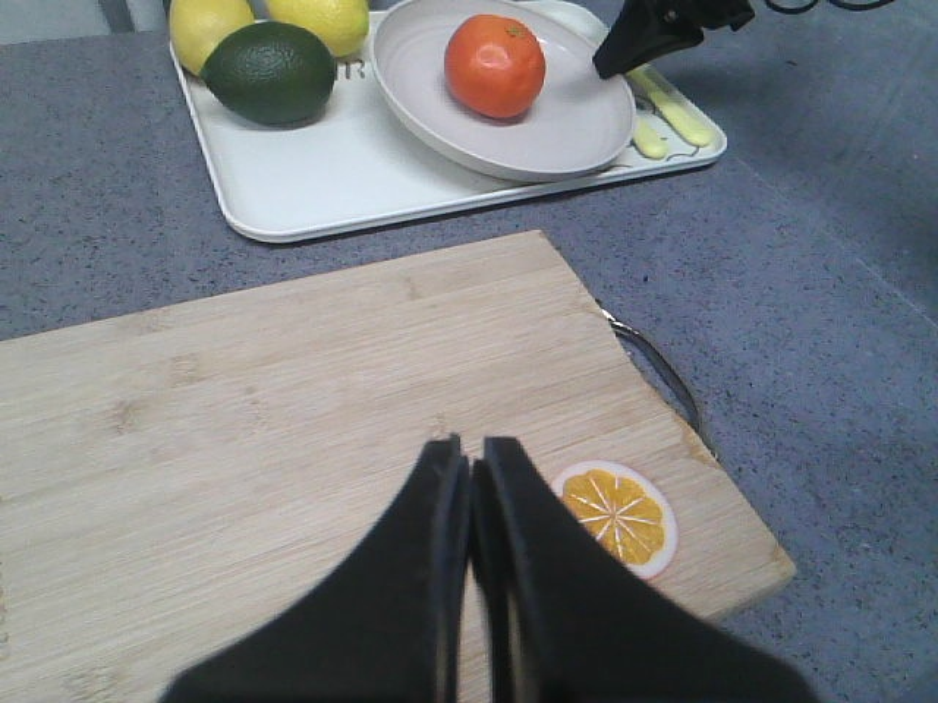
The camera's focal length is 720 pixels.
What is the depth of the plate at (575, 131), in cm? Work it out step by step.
Actual size ≈ 20.1 cm
Edges: (374, 35), (628, 143)
Size in the image = sqrt((628 - 374)^2 + (143 - 35)^2) = 276 px
Distance = focal length * actual size / size in the image = 720 * 20.1 / 276 = 52.4 cm
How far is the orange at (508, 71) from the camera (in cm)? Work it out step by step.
Actual size ≈ 7.5 cm
Edges: (448, 42), (541, 88)
Size in the image = sqrt((541 - 448)^2 + (88 - 42)^2) = 104 px
Distance = focal length * actual size / size in the image = 720 * 7.5 / 104 = 51.9 cm
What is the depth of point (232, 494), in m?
0.30
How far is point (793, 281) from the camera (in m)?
0.47
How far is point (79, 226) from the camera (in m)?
0.42
